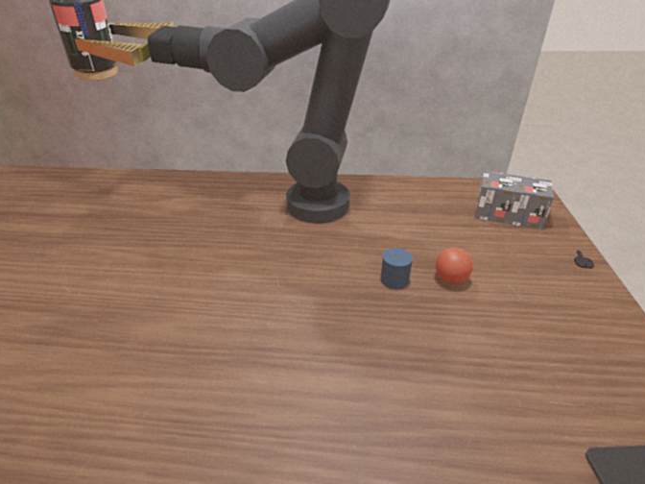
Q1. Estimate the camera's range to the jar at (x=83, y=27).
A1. It's roughly 72.9 centimeters from the lens.

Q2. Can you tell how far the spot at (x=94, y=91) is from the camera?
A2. 120.2 centimeters or so.

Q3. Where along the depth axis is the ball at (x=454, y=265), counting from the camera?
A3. It's roughly 66.7 centimeters from the lens.

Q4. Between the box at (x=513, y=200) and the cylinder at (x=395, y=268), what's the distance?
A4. 30.6 centimeters

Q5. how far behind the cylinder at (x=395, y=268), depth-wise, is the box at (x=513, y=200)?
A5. Just about 14.7 centimeters.

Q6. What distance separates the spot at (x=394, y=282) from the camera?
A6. Around 68.2 centimeters.

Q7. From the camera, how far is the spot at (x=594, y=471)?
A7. About 45.9 centimeters from the camera.

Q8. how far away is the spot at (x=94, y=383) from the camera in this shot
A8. It's about 54.1 centimeters away.

